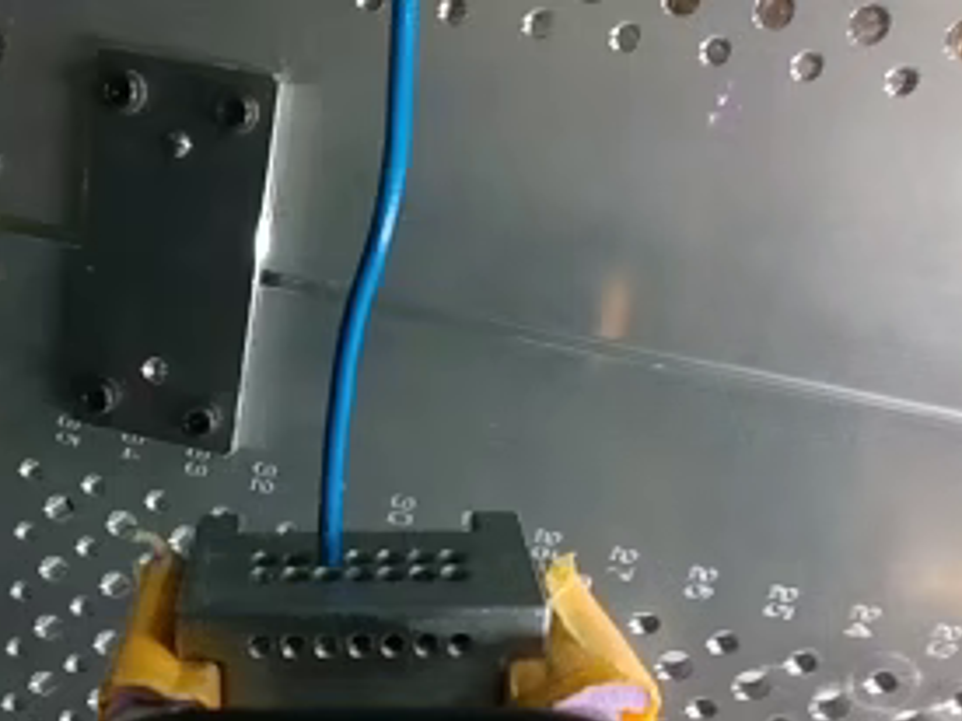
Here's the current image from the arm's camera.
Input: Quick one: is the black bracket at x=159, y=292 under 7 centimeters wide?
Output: yes
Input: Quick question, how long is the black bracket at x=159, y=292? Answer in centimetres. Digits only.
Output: 9.8
